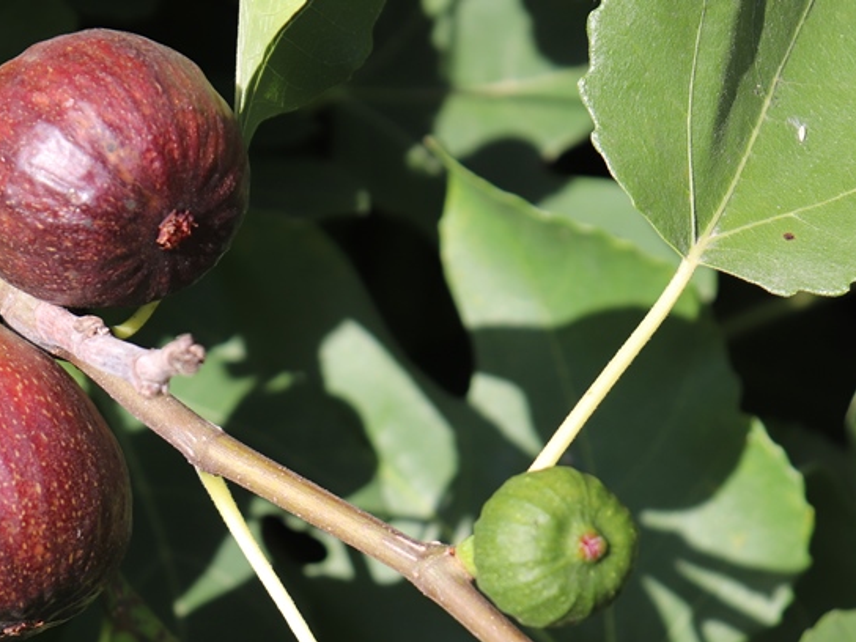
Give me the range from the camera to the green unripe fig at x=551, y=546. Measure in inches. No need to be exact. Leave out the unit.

12

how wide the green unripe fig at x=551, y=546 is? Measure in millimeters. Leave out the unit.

26

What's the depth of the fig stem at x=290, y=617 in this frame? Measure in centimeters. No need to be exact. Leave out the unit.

33

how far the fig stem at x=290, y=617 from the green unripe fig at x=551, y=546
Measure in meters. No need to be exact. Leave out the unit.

0.04

